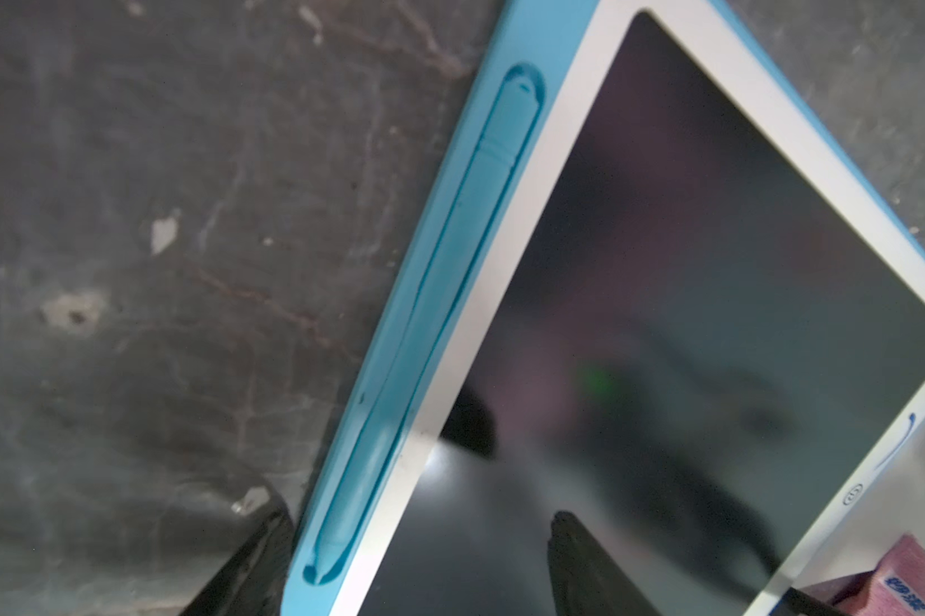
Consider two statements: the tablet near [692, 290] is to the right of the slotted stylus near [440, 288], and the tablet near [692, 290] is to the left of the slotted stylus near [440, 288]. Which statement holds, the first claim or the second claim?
the first claim
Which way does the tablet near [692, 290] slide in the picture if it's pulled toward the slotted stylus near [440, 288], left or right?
left
